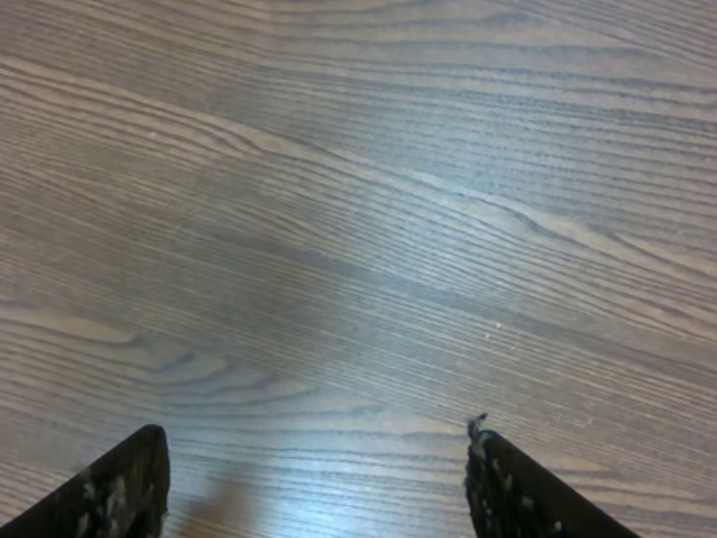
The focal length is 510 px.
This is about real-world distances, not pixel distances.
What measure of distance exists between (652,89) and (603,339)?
17.3 cm

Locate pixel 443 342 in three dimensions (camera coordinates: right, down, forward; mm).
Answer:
(59, 52, 363)

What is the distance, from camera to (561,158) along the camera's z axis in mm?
355

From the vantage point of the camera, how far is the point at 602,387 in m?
0.373

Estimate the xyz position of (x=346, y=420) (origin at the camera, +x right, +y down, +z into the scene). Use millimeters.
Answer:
(-9, 109, 365)

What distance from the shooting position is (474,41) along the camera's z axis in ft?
1.131

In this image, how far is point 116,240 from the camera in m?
0.343

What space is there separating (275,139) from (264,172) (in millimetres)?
23

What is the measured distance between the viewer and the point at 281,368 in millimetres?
358

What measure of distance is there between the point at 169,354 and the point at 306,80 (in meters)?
0.214

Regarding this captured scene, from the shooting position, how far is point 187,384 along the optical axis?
0.356 metres

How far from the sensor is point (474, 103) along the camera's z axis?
0.349 meters

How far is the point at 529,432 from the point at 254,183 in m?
0.265

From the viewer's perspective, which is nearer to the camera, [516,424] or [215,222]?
[215,222]

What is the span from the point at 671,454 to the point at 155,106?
1.453 ft

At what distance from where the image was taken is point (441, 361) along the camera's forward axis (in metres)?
0.365

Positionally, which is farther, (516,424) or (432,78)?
(516,424)

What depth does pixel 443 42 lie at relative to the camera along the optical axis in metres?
0.344

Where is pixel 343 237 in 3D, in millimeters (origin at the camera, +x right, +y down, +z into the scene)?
(-11, -21, 352)

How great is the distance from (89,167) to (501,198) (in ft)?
0.934
